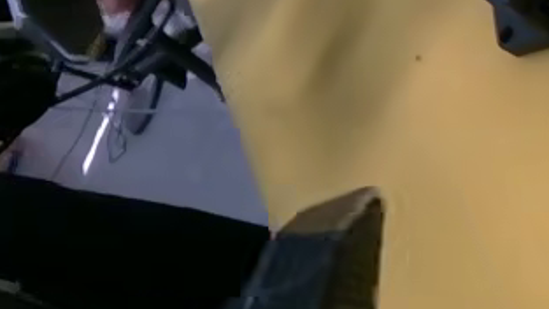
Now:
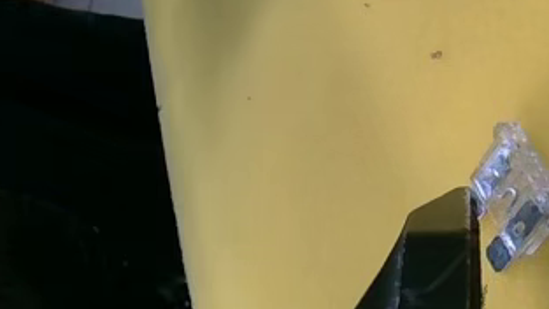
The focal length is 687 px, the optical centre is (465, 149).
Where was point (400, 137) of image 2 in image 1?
out of view
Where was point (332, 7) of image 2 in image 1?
[473, 124]
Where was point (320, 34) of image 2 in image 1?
[462, 144]
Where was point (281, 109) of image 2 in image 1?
[423, 207]
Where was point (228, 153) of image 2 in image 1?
hidden
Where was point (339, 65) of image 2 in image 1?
[484, 163]
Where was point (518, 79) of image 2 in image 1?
out of view
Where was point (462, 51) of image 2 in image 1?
out of view
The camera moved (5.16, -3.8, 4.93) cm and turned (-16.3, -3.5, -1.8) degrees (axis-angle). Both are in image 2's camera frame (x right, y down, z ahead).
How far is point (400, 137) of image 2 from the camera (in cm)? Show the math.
Match in image 1: out of view, so can't triangulate
Estimated depth ≈ 14.4 cm
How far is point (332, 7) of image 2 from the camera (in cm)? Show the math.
Match in image 1: (473, 124)
Lens distortion: small
Corrected for the turn = (473, 124) rotated by (16.3, 3.5, 1.8) degrees = (521, -79)
Disparity in x = 521 - 332 = 189 px
Pixels from centre = 521 - 465 = 56 px
Depth = (focal length · move right - pixels from centre · move ahead) / disparity = (687 · 5.16 - 56 · 4.93) / 189 = (3544.92 - 276.08) / 189 = 3268.84 / 189 = 17.3 cm
